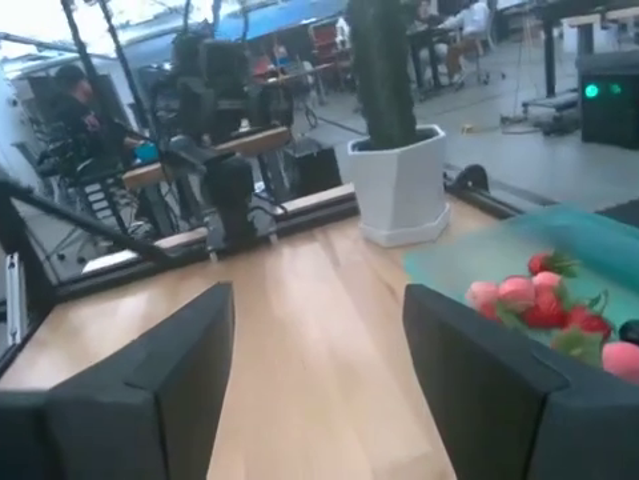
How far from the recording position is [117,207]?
2.084m

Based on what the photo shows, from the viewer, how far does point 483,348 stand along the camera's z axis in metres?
0.074

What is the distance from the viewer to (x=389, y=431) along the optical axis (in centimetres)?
33.6

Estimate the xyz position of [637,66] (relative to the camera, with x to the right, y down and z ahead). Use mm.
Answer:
(1953, -1073, 2816)

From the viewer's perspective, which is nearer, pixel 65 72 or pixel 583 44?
pixel 65 72

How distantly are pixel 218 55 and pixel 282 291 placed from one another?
324 mm

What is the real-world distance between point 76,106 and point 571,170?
3.074 metres

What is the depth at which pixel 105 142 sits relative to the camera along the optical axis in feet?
7.388

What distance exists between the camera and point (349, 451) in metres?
0.326

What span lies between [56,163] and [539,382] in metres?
2.375

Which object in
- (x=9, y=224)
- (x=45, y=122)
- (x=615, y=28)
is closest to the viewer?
(x=9, y=224)

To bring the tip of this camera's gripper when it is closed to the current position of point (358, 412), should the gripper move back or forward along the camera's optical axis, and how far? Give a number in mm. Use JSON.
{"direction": "forward", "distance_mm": 250}

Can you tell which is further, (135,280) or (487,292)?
(135,280)

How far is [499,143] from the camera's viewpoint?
12.353 feet

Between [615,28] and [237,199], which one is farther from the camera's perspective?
[615,28]

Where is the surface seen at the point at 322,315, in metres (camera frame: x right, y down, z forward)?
(0.003, 0.088, 0.507)

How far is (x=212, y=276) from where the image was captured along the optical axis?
0.679m

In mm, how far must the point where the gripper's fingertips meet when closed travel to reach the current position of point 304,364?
338

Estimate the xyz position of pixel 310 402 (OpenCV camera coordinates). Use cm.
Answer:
(-0.8, 14.3, 38.2)

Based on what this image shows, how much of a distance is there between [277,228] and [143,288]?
9.76 inches

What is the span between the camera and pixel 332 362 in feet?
1.397

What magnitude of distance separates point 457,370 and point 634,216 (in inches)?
102.54

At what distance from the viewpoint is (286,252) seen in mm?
693

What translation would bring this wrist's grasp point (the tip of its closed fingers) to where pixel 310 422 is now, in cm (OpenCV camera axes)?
(-0.9, 13.3, 25.1)

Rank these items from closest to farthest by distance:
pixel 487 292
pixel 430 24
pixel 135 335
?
pixel 487 292 < pixel 135 335 < pixel 430 24

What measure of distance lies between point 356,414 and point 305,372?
7.6 cm

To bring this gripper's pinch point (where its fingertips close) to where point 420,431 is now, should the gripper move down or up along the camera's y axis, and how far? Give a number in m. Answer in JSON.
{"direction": "down", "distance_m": 0.125}
